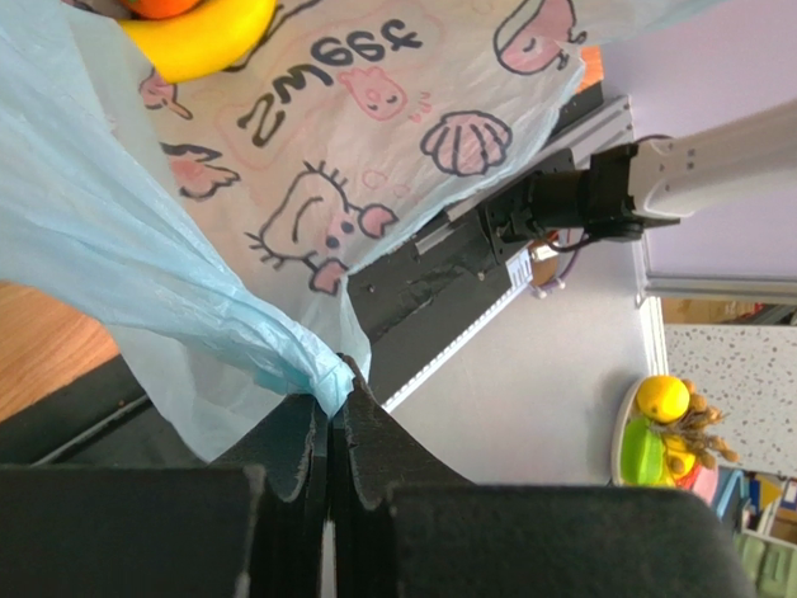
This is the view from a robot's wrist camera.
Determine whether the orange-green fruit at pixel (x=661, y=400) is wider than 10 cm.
nope

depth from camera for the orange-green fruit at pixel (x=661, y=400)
approximately 784 mm

